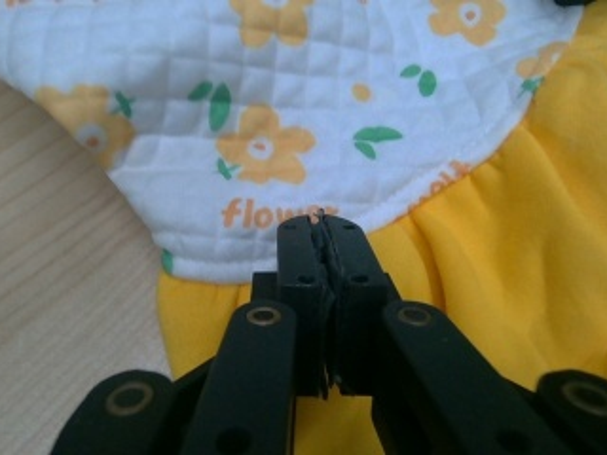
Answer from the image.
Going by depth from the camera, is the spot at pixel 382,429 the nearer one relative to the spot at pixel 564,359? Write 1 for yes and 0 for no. 1
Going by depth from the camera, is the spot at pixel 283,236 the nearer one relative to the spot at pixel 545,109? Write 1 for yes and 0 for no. 1
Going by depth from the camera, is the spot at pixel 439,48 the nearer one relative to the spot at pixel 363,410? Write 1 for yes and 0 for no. 0
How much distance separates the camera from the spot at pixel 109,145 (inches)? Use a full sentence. The depth of the spot at pixel 109,145 is 3.8 in.
